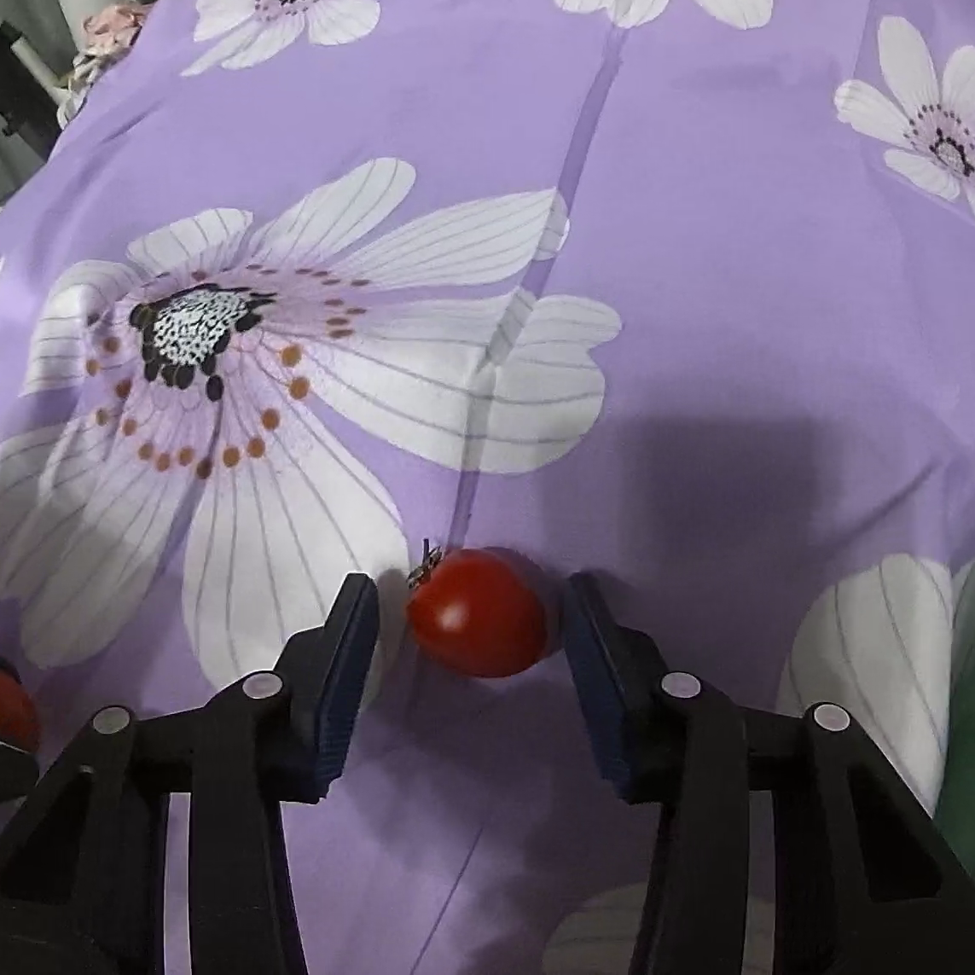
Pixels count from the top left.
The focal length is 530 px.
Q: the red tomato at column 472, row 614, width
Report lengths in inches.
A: 1.3 in
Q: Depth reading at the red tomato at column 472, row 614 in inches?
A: 4.1 in
